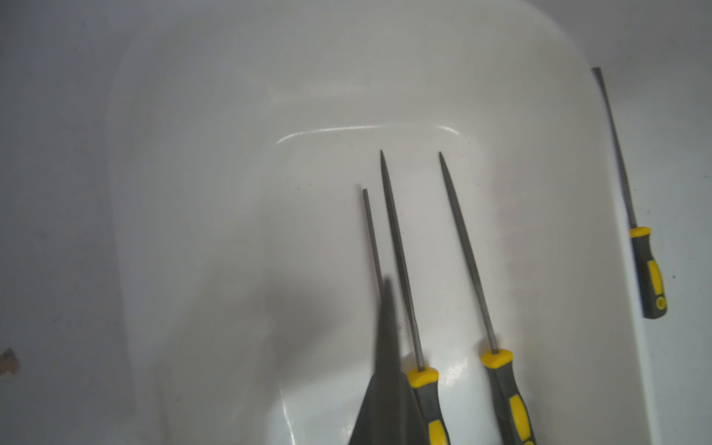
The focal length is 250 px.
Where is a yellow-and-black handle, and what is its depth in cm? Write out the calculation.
Location: (510, 408)
Edges: (493, 402), (520, 395)
Size in pixels = sqrt((520 - 493)**2 + (402 - 395)**2) = 28 px
Actual size ~ 1.6 cm
Depth = focal length * actual size / size in pixels = 250 * 1.6 / 28 = 14.3 cm
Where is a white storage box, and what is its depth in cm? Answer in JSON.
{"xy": [263, 96], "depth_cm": 12.6}
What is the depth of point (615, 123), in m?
0.193
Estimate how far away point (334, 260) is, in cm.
13.7
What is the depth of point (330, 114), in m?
0.138
